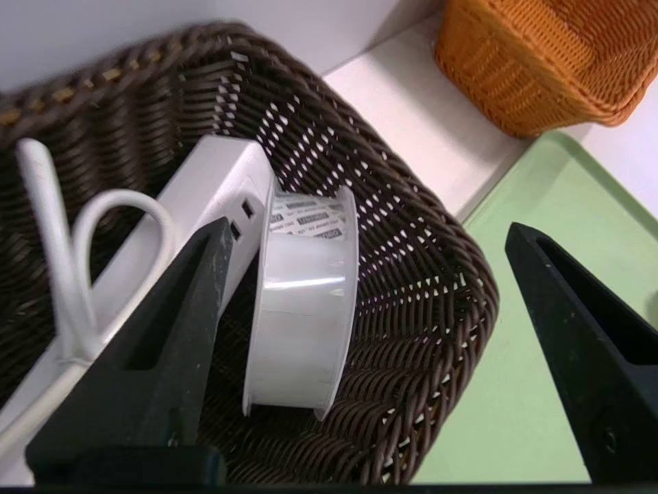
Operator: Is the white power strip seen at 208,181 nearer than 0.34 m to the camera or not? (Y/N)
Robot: Y.
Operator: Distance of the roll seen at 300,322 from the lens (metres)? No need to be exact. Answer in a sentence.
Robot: Seen from the camera, the roll seen at 300,322 lies at a depth of 0.17 m.
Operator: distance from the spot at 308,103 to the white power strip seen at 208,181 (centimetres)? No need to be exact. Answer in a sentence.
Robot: The Euclidean distance from the spot at 308,103 to the white power strip seen at 208,181 measures 6 cm.
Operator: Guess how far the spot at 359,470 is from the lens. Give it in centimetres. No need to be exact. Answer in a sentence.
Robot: The spot at 359,470 lies at roughly 16 cm from the camera.
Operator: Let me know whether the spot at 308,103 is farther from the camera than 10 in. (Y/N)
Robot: N.
